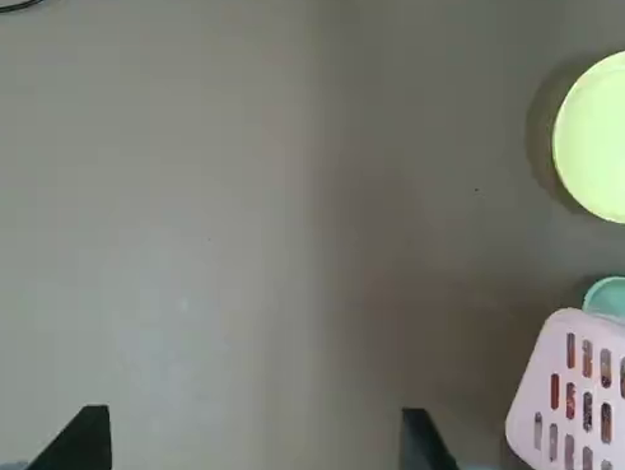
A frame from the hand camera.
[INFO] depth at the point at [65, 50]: 52.1 cm
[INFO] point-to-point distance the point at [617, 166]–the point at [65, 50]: 61.8 cm
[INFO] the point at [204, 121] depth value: 53.6 cm
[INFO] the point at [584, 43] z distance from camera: 56.2 cm
